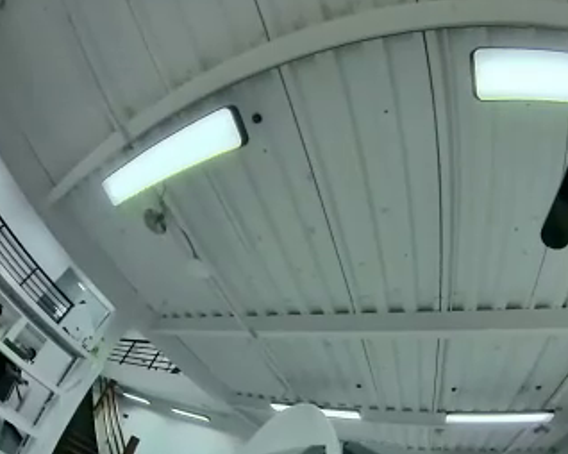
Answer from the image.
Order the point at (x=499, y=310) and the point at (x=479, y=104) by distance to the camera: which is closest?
point at (x=479, y=104)
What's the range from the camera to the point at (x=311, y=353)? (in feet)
9.0
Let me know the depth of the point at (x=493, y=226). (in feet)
4.7
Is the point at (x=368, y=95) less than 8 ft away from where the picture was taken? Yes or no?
yes
